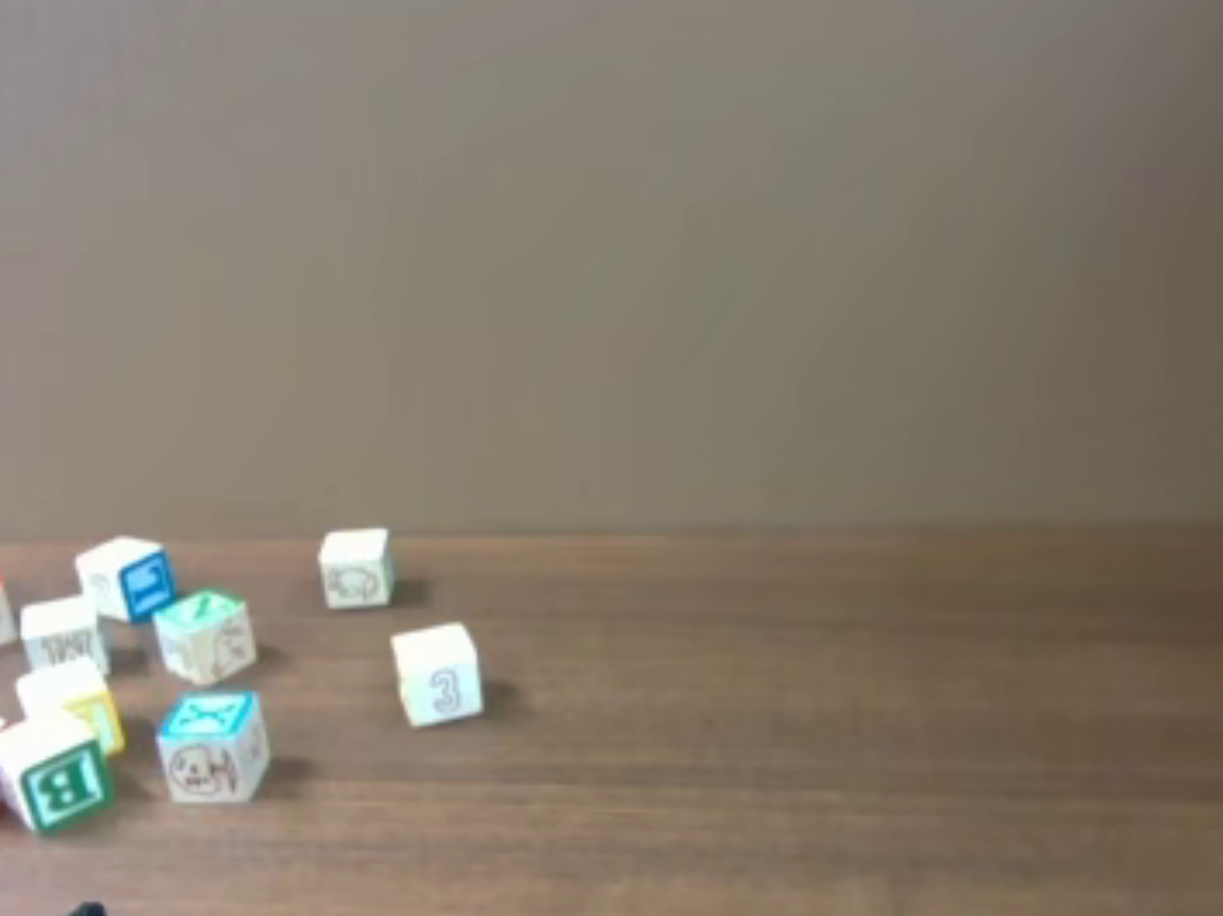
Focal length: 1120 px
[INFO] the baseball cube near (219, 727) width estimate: 0.038 metres
